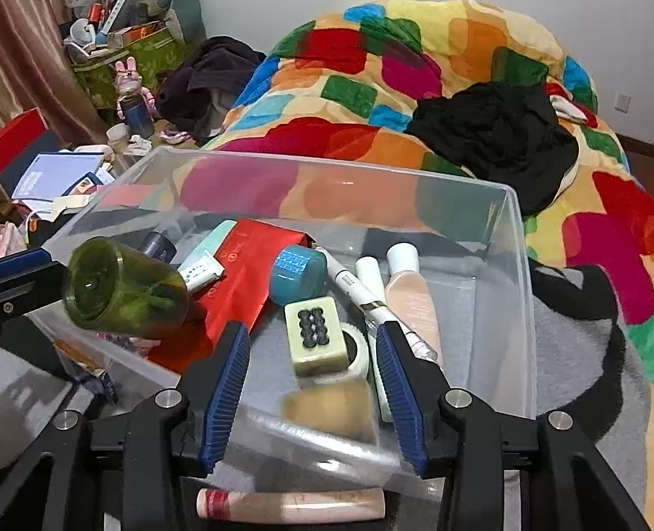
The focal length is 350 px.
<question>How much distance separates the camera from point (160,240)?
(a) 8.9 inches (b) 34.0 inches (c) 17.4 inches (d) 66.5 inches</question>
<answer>a</answer>
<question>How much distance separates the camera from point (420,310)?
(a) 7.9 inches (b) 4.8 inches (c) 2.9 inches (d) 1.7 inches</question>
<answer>a</answer>
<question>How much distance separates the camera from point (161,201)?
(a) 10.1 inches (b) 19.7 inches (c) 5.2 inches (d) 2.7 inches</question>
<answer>a</answer>
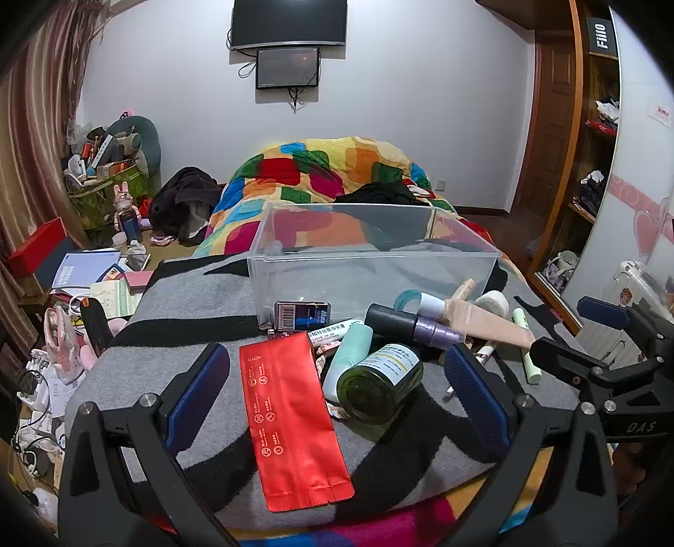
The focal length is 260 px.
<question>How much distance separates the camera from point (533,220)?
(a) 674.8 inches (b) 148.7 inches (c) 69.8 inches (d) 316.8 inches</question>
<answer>c</answer>
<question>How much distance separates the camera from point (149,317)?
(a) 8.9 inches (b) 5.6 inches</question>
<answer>a</answer>
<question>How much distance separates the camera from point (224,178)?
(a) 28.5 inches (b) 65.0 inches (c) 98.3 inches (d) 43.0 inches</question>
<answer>b</answer>
